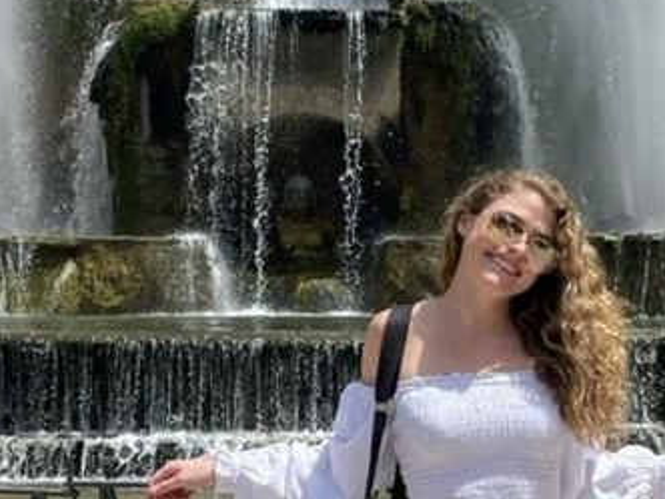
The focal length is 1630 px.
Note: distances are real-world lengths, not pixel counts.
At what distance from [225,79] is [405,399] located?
51.9 feet

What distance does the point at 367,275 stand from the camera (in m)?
17.2

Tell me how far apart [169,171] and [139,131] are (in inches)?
22.6

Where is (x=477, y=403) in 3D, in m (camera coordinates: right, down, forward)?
(0.23, 0.25, 2.64)

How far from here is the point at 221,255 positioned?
57.1 feet

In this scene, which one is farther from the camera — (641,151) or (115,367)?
(641,151)

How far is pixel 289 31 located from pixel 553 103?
560 cm

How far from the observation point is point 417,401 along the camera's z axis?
2.64 m

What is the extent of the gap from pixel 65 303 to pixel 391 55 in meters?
4.98

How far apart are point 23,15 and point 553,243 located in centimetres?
2038

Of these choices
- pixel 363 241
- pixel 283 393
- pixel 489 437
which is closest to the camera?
pixel 489 437

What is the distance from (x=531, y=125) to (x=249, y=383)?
1116 cm

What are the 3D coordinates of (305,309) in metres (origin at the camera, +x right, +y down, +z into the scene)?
(-0.27, 0.60, 16.40)

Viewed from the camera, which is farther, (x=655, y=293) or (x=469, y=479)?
(x=655, y=293)

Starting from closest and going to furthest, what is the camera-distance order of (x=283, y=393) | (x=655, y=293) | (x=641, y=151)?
1. (x=283, y=393)
2. (x=655, y=293)
3. (x=641, y=151)

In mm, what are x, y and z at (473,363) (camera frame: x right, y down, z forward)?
(232, 187, 2681)

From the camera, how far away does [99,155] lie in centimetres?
2107

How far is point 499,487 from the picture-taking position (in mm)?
2619

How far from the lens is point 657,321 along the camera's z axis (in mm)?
14323

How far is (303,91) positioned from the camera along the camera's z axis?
18277 mm

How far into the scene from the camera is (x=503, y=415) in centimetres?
264

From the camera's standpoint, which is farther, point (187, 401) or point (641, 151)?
point (641, 151)

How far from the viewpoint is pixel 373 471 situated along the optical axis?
8.81 ft
